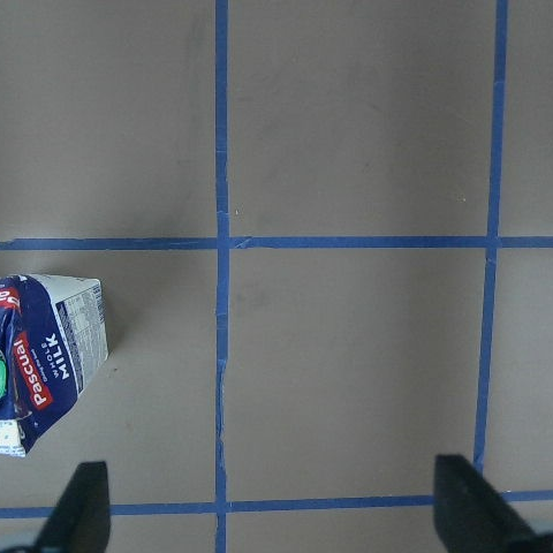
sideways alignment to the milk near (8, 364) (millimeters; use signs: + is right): -125
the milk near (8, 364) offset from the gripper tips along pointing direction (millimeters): 114
